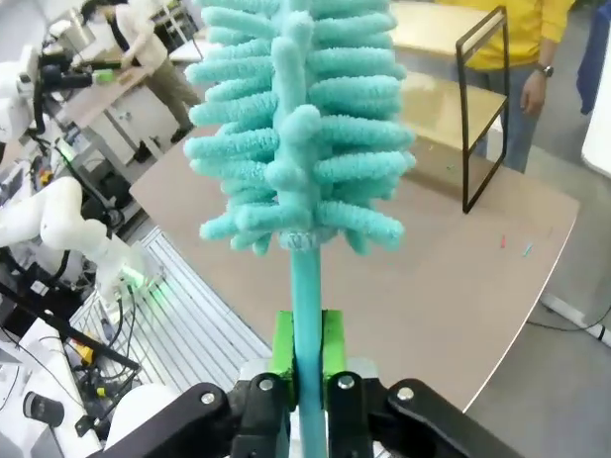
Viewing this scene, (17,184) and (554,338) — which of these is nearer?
(554,338)

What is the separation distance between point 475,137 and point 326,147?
55.9 cm

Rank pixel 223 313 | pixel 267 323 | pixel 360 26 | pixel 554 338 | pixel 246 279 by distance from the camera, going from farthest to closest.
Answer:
pixel 554 338
pixel 223 313
pixel 246 279
pixel 267 323
pixel 360 26

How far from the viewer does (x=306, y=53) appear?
92mm

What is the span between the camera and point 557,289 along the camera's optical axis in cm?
124.3

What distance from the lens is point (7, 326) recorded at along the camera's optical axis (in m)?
1.70

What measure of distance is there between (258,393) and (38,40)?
21.280 feet

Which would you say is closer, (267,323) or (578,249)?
(267,323)

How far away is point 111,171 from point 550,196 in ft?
9.54

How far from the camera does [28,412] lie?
0.65 meters

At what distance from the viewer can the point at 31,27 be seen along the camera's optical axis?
3.75 meters

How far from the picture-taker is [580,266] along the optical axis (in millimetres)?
1247

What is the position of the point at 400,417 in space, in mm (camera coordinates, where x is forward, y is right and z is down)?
(84, 26, 50)

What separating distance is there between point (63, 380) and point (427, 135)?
110.6 centimetres

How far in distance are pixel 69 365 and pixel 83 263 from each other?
1789 mm

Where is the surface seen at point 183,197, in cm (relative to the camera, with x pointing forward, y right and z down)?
(100.9, -35.8, -9.5)

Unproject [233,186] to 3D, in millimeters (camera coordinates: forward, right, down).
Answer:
(106, -22, -13)

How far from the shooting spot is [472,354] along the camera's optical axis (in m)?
0.51

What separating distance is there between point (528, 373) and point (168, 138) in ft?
10.77

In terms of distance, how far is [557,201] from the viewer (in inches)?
23.73

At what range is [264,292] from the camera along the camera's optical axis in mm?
718

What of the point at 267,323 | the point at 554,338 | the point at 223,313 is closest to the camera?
the point at 267,323

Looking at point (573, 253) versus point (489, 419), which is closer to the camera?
point (489, 419)
